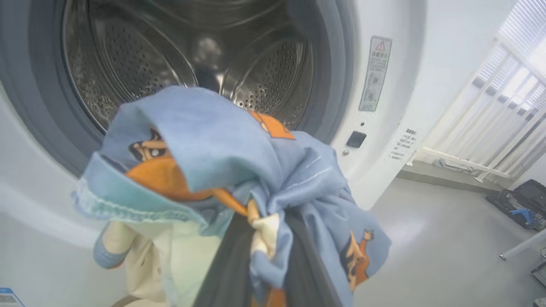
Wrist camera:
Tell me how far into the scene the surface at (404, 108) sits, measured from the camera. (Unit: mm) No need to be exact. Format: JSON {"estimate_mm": 255}
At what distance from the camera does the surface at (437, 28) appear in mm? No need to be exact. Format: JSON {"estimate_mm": 204}
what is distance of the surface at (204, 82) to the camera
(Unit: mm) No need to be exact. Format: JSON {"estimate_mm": 522}
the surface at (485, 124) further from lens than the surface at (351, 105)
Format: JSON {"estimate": true}
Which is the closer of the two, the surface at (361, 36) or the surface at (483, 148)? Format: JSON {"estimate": "surface at (361, 36)"}
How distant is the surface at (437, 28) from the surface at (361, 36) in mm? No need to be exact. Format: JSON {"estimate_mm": 79}
